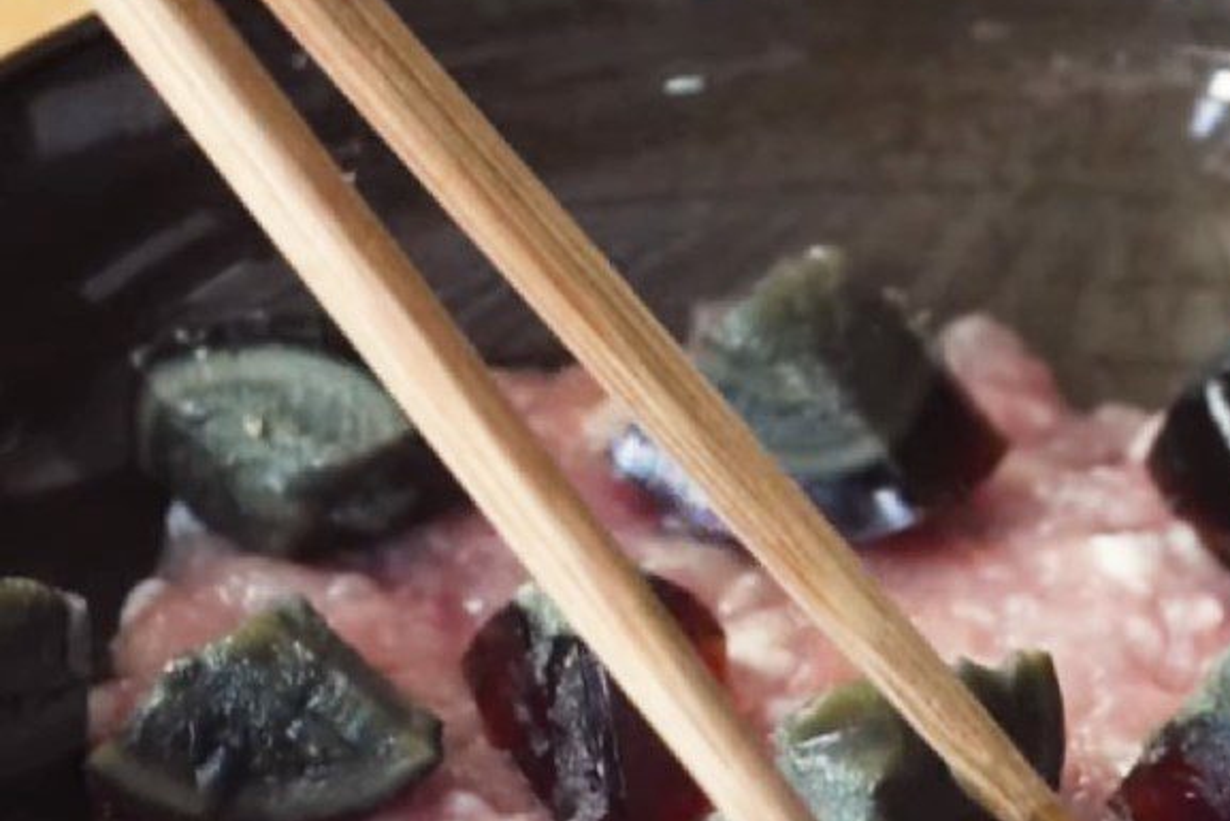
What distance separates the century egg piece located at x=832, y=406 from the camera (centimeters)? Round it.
36 centimetres
